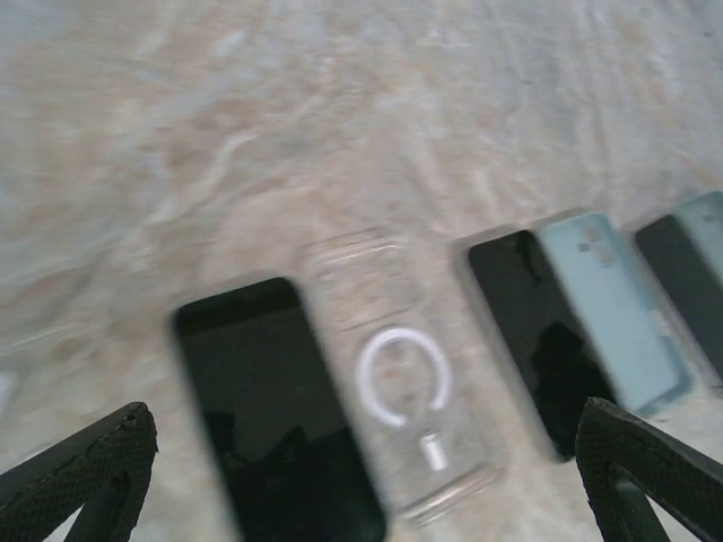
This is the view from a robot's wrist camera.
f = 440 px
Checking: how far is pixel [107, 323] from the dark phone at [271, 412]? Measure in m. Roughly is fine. ~0.09 m
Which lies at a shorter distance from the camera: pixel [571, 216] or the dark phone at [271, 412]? the dark phone at [271, 412]
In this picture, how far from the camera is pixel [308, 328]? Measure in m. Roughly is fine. 0.24 m from the camera.
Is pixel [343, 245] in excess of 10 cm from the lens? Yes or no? Yes
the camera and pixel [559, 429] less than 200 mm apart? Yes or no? No
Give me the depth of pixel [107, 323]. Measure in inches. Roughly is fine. Estimated at 8 in.
